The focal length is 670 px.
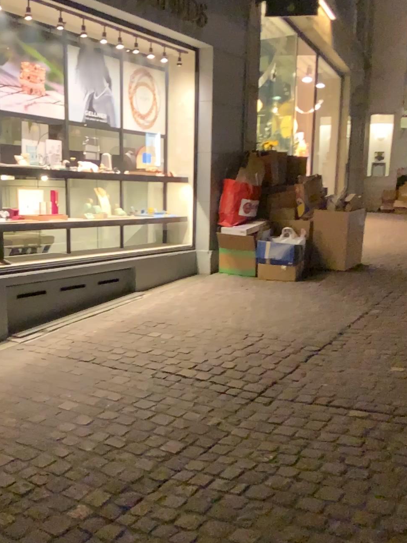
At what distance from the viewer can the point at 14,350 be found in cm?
443

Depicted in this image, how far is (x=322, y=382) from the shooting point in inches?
149

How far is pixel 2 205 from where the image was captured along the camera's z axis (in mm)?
4963

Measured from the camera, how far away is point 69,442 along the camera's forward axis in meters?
3.13

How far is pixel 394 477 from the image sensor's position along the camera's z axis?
262 cm

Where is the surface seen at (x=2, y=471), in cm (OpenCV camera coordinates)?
(-87, 87, 287)

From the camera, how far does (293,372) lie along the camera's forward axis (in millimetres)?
3956

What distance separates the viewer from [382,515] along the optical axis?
2.35 meters

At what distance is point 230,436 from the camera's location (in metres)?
3.15

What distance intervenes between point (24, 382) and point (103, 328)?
107 centimetres

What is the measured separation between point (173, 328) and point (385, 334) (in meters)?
1.50

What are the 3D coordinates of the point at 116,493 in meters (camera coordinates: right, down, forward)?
(-0.35, 0.90, 2.68)

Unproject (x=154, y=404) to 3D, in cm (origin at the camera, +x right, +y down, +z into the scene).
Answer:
(-26, 72, 356)

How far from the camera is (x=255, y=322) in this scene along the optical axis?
16.3 feet
